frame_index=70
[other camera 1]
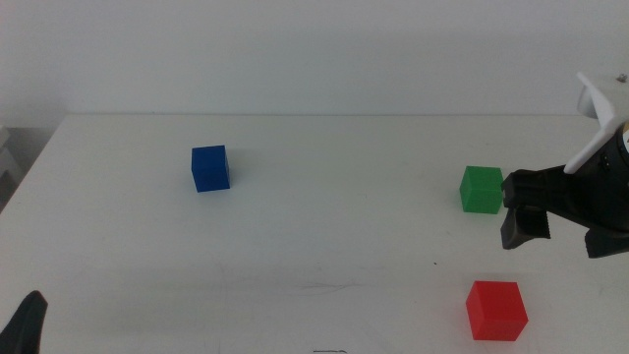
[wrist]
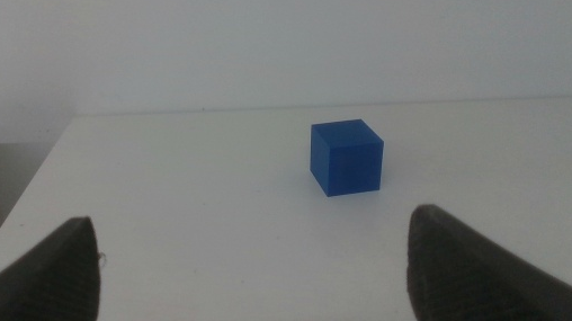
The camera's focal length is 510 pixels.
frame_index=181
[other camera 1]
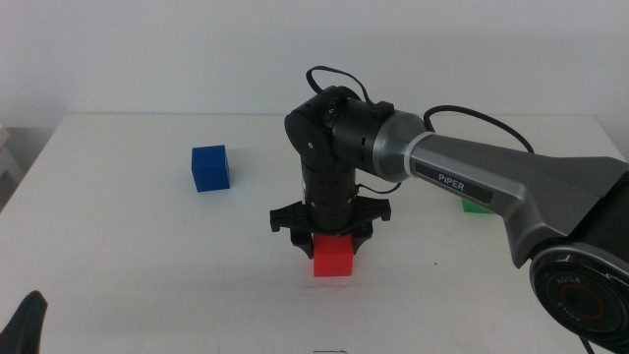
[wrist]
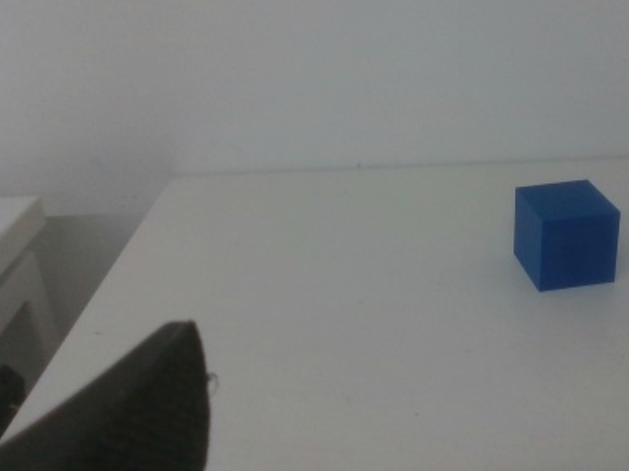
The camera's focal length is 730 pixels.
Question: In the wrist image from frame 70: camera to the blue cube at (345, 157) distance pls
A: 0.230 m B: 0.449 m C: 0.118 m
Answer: B

